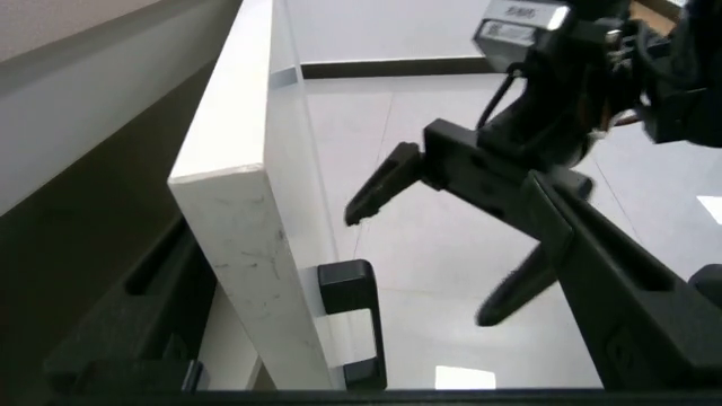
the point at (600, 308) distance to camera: 3.3 in.
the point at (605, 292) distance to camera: 3.2 in.
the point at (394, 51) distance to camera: 51.7 in.
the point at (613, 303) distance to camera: 3.2 in.
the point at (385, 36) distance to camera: 50.5 in.
